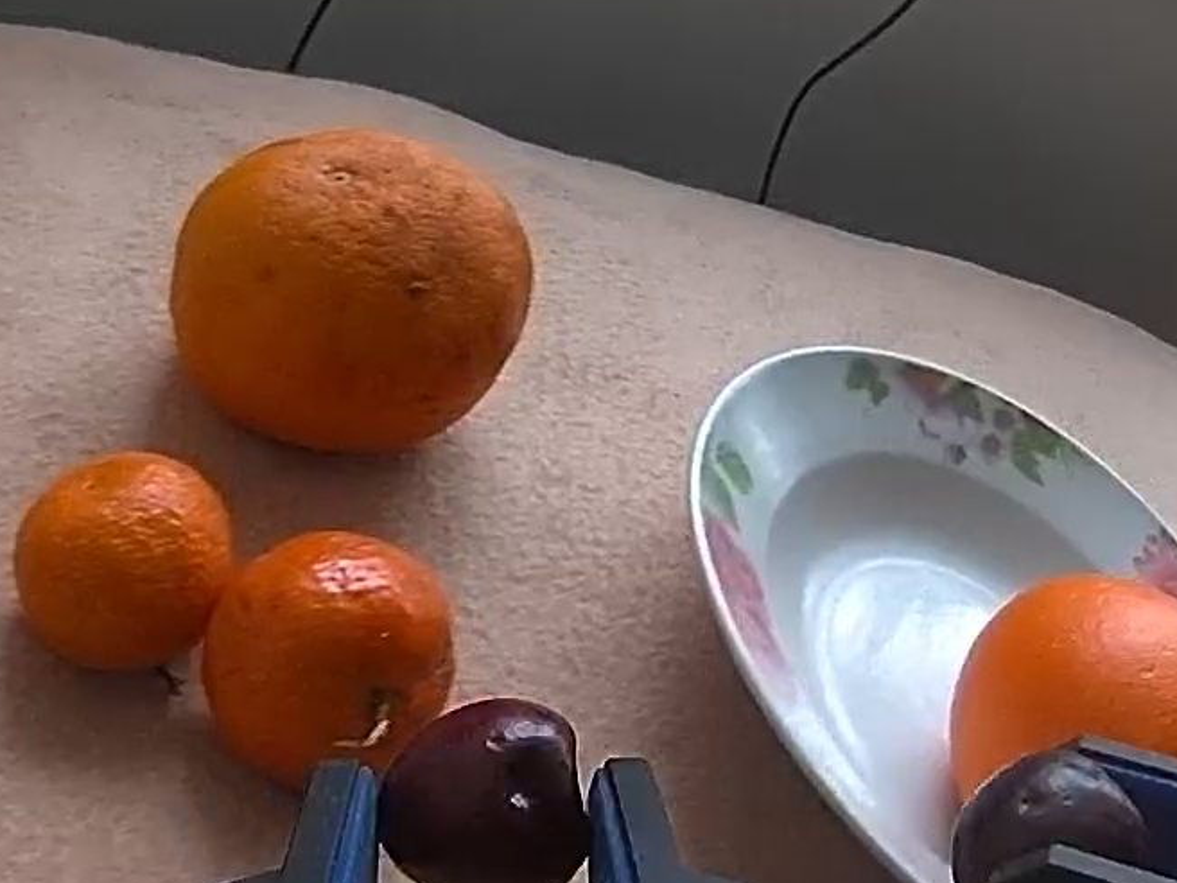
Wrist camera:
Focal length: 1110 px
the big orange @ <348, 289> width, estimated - 0.07 m
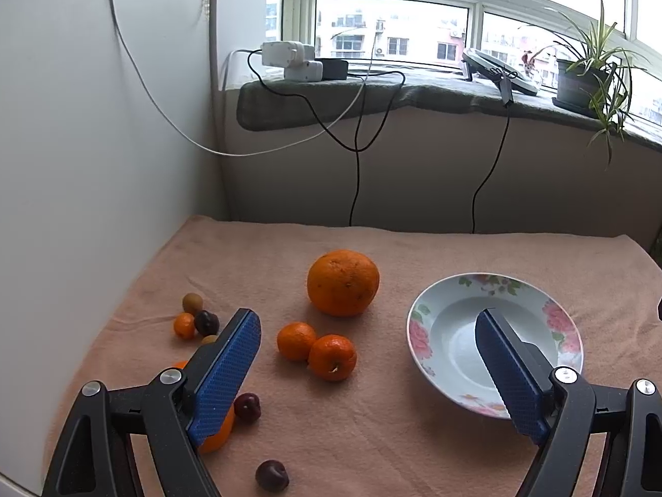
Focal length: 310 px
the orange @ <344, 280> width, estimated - 0.07 m
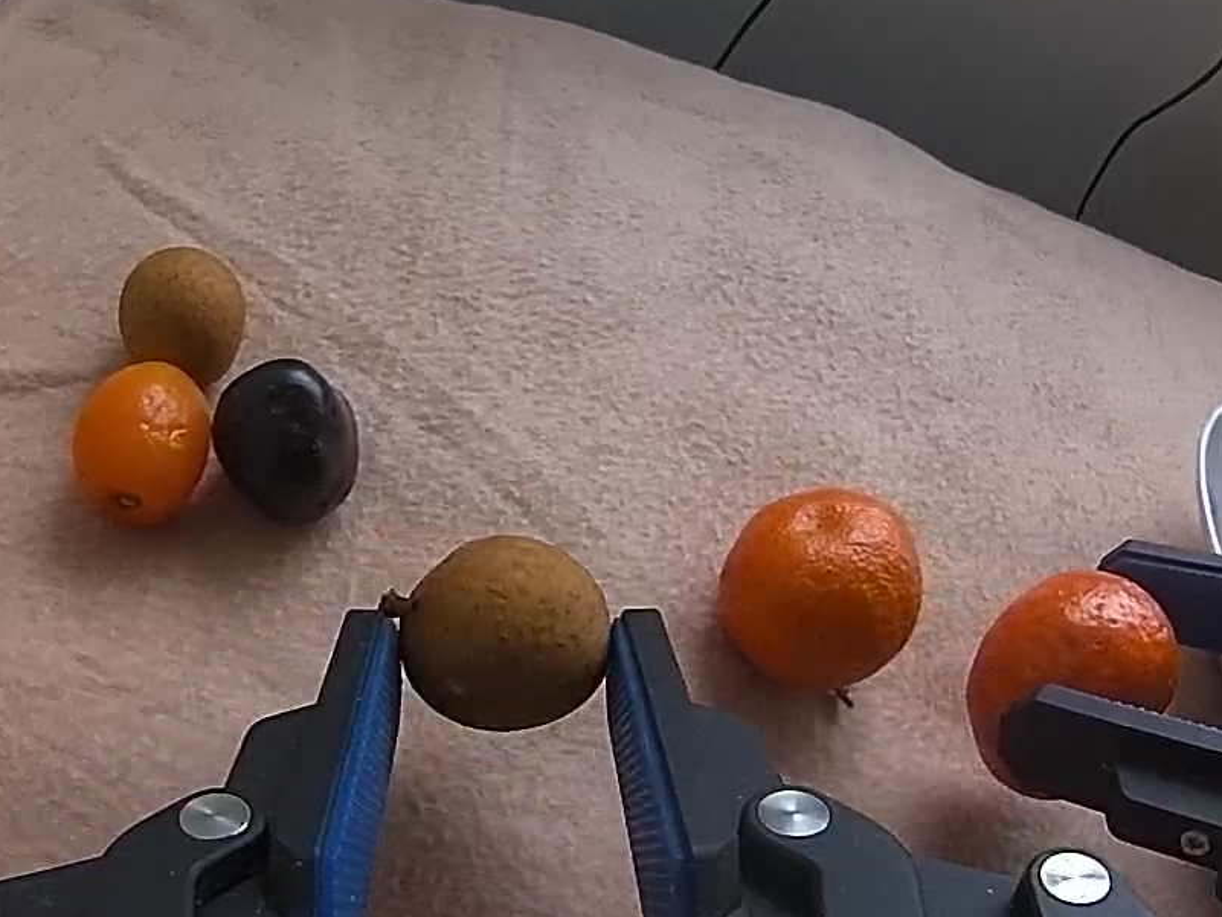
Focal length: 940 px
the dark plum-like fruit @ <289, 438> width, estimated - 0.03 m
